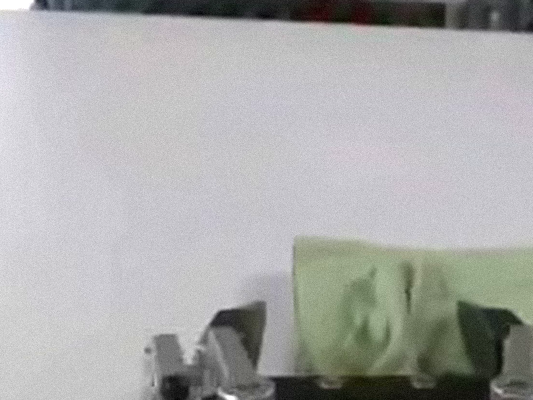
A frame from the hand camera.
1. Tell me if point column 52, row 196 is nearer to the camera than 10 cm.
Nope.
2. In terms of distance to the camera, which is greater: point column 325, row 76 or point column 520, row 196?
Point column 325, row 76.
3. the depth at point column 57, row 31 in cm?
Approx. 55.8 cm.
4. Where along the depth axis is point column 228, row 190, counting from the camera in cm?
Approx. 35.1 cm.
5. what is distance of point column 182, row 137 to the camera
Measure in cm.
Approx. 40.3 cm.
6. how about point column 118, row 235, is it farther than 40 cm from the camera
Nope.
